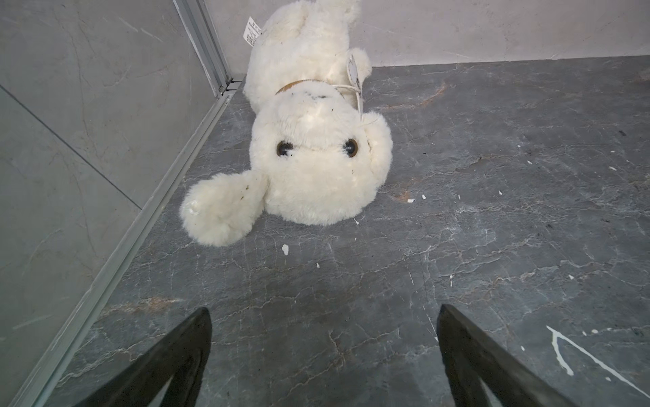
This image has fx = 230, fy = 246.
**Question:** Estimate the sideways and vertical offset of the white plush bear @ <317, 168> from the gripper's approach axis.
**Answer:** Left by 0.5 cm, then up by 2.8 cm.

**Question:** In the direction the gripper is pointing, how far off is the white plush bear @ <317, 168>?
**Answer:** 10.3 cm.

